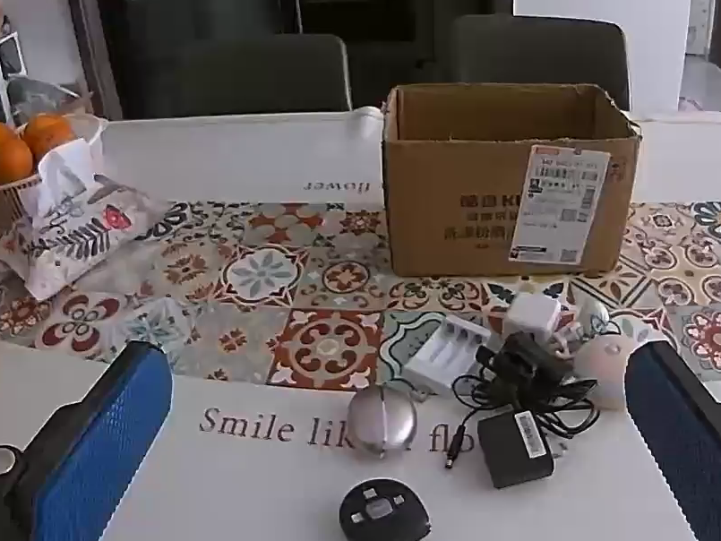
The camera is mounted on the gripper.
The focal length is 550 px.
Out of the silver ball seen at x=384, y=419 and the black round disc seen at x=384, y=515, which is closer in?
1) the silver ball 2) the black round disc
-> 2) the black round disc
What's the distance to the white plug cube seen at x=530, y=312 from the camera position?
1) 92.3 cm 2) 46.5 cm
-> 2) 46.5 cm
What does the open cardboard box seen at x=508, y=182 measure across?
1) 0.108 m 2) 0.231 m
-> 2) 0.231 m
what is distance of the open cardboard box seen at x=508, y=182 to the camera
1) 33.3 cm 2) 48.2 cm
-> 2) 48.2 cm
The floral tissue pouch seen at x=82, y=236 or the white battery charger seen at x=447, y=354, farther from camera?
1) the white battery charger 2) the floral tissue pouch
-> 2) the floral tissue pouch
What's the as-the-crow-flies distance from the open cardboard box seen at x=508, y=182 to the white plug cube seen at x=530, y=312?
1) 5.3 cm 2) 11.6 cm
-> 2) 11.6 cm
